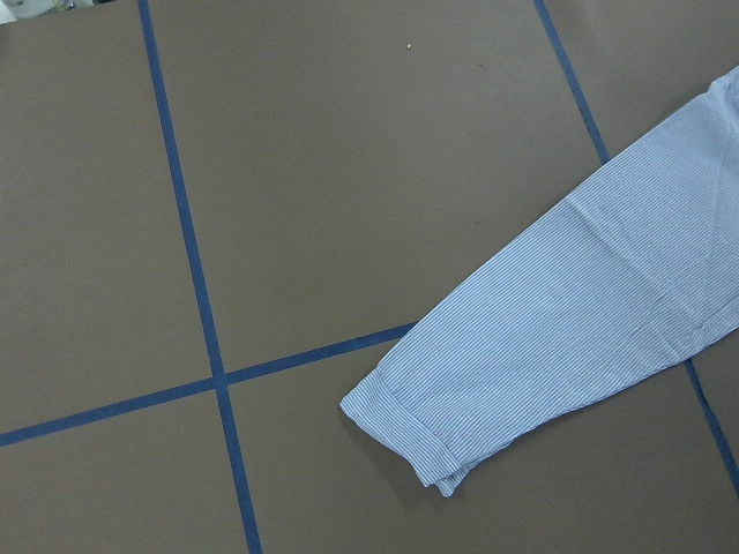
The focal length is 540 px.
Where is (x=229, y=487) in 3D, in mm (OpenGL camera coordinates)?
(-114, -168, -433)

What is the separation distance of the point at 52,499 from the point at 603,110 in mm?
606

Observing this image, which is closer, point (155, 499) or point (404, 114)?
point (155, 499)

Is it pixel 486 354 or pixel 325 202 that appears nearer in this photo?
pixel 486 354

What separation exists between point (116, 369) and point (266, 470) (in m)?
0.15

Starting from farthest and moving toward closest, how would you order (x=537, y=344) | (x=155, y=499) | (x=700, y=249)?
(x=700, y=249) → (x=537, y=344) → (x=155, y=499)

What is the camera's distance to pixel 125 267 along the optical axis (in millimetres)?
472

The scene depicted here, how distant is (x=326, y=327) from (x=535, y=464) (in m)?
0.21

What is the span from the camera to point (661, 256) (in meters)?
0.50

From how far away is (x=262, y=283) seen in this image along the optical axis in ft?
1.56

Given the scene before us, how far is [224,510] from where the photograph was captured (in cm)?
42.9

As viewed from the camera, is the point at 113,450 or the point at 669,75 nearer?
the point at 113,450

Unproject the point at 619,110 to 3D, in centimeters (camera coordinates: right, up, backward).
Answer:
(25.0, 17.1, -53.8)

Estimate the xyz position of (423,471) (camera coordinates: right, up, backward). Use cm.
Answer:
(4.2, -15.3, -42.8)

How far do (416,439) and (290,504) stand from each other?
11.4 cm

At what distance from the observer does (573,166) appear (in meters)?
0.52

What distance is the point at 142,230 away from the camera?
1.580 ft

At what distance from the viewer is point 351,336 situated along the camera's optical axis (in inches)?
18.46

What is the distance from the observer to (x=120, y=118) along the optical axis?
50.7cm

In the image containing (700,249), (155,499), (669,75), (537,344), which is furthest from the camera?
(669,75)

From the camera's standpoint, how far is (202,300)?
469mm

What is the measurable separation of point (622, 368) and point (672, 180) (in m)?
0.20

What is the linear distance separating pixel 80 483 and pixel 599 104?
584 millimetres
